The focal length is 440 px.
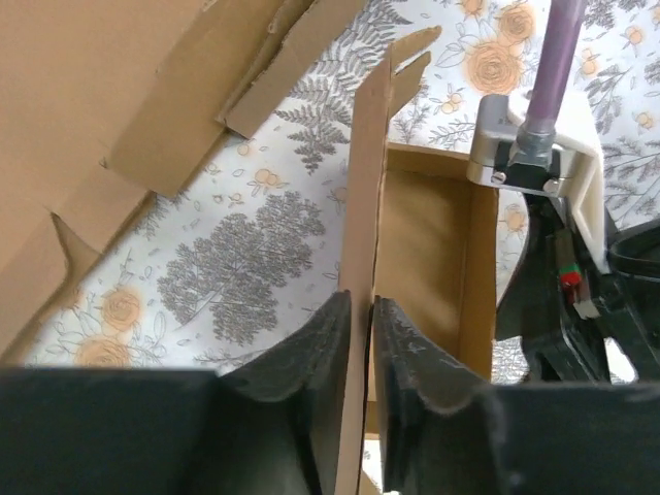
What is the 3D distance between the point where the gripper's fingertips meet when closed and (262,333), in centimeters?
19.6

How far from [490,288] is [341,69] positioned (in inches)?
7.70

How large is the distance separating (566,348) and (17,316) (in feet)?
1.048

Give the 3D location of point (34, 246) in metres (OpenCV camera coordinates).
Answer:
(-0.201, 0.000, 0.317)

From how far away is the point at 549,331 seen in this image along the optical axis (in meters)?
0.153

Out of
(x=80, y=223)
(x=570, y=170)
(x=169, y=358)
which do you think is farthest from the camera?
(x=169, y=358)

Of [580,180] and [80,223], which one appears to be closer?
[580,180]

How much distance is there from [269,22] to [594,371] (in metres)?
0.257

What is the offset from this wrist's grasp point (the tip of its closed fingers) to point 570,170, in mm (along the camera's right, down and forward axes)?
(79, -49, 7)

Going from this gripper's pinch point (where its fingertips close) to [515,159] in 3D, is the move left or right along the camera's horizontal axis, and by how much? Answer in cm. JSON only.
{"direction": "right", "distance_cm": 5.8}

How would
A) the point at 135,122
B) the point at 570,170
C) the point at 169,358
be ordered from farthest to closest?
1. the point at 169,358
2. the point at 135,122
3. the point at 570,170

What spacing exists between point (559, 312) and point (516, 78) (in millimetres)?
245

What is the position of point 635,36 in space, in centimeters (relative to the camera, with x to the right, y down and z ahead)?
(24.6, -17.0, 33.6)

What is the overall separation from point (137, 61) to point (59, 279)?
0.160 meters

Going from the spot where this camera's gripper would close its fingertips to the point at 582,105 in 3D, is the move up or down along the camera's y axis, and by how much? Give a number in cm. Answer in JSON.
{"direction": "up", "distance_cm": 7.6}

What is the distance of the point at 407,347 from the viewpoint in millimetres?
95

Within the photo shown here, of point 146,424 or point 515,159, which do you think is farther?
point 515,159

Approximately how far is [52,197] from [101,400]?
345mm

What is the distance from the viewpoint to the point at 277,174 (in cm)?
33.5

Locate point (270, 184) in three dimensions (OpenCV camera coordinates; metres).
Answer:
(-0.043, -0.047, 0.335)

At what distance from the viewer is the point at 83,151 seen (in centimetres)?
32.7

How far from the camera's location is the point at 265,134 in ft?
1.103

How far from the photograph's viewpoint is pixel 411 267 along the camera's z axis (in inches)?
12.99

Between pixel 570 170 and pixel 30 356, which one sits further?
pixel 30 356

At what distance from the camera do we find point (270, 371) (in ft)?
0.271

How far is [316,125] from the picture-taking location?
336 mm

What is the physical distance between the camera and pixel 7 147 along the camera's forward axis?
327 mm
